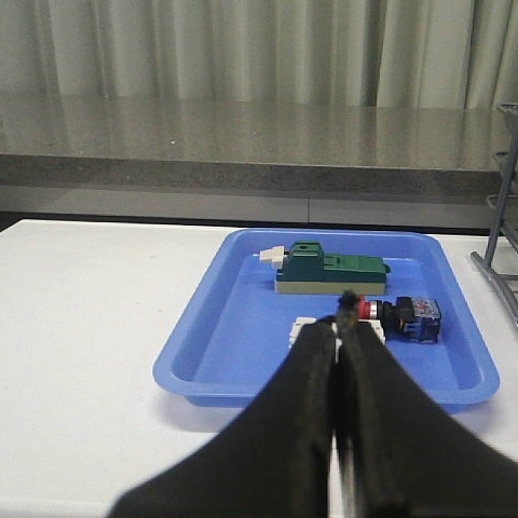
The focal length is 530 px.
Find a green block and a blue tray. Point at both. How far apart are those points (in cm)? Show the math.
Green block: at (324, 269), depth ≈ 54.4 cm
Blue tray: at (205, 344), depth ≈ 45.5 cm
Offset in the image plane ≈ 11.6 cm
Depth offset = 54.4 - 45.5 = 8.9 cm
Distance = sqrt(offset in the image plane^2 + depth offset^2) = sqrt(11.6^2 + 8.9^2) = 14.6 cm
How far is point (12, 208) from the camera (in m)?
0.739
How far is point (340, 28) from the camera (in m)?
1.162
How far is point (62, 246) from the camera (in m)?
0.649
